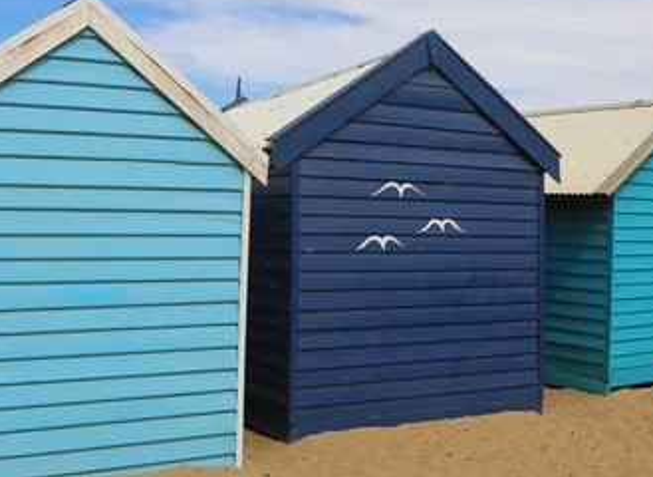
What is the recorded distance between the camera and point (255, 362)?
1053 cm

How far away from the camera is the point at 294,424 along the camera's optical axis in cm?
958

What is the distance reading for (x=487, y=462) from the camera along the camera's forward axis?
9.23m

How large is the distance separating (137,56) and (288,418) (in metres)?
3.83

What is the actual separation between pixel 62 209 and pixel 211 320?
1607 millimetres

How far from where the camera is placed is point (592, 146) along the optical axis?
44.4ft

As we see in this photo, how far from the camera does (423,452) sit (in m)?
9.45

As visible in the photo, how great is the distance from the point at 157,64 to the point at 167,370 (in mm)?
2618

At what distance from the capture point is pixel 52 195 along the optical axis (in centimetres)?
788

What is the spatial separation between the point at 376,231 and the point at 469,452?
2.48 metres

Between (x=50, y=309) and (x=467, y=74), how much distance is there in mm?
5253

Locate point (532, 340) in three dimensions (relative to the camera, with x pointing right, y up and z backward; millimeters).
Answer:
(2481, -1229, -11304)

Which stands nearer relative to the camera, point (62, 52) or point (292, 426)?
point (62, 52)

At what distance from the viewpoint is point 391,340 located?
402 inches

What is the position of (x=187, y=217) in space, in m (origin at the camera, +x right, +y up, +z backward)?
(-1.21, 0.18, -8.44)

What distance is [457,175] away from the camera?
10.7 metres

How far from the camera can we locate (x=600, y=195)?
12.6m

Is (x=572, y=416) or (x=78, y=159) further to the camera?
(x=572, y=416)

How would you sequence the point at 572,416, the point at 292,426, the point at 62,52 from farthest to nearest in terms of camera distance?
the point at 572,416, the point at 292,426, the point at 62,52

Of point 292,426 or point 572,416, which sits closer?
point 292,426

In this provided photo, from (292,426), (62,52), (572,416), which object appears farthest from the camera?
(572,416)

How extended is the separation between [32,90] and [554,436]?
21.0ft

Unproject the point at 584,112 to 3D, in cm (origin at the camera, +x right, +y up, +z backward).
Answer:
(413, 202, -1504)
